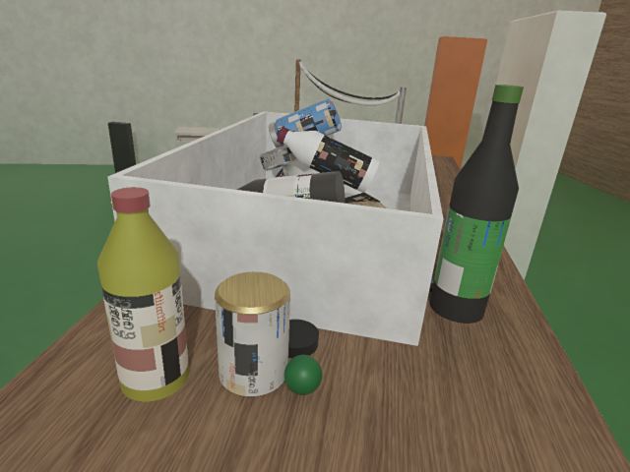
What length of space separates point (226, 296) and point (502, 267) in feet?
1.698

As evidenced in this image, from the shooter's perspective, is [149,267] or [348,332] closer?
[149,267]

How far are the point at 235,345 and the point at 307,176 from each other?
0.315m

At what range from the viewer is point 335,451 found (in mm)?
375

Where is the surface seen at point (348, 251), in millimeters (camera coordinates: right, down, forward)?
(39, 18, 482)

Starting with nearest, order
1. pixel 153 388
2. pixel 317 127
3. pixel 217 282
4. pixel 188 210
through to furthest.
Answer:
1. pixel 153 388
2. pixel 188 210
3. pixel 217 282
4. pixel 317 127

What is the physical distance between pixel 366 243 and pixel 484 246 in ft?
0.513

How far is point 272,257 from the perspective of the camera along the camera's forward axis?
0.507m

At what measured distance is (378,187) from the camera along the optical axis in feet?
3.449

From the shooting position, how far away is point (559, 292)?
1.986 metres

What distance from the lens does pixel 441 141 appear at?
1694 mm

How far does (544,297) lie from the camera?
1938 millimetres

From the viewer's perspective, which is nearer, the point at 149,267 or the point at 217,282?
the point at 149,267

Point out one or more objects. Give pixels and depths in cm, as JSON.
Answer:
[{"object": "jar", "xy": [308, 120], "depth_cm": 84.9}, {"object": "can", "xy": [252, 332], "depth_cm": 38.8}, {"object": "bottle", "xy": [478, 217], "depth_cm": 50.1}, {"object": "ball", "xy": [303, 375], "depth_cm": 41.3}]

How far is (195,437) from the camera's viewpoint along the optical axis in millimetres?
380

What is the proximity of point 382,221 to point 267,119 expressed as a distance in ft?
2.205

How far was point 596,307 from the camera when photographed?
6.185ft

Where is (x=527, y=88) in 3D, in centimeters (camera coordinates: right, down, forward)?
(77.1, -53.5, 151.3)
